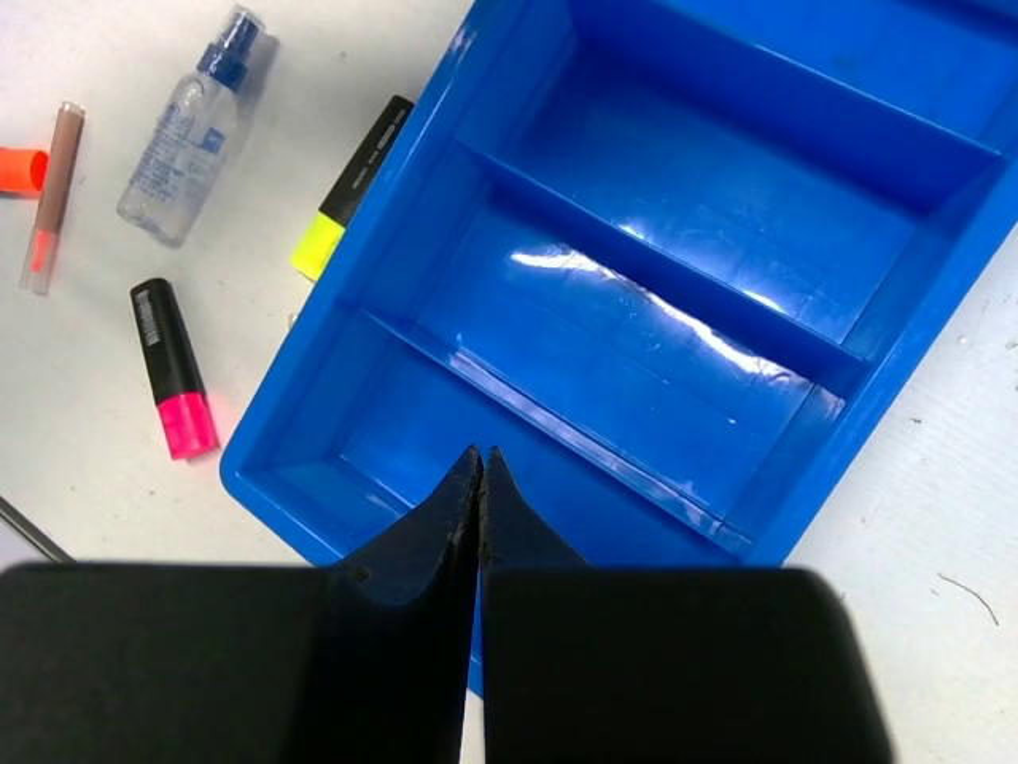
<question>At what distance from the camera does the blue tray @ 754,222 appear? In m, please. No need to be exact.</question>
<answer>0.28 metres</answer>
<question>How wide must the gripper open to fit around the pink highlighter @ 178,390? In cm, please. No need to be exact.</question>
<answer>3 centimetres</answer>
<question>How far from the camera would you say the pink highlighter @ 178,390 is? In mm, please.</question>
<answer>349 millimetres</answer>
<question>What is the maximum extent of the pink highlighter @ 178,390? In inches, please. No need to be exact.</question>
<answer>4 inches</answer>
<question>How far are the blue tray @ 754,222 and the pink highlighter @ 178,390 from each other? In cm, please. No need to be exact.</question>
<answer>31 centimetres</answer>
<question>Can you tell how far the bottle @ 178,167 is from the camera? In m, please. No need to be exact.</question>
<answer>0.34 metres</answer>
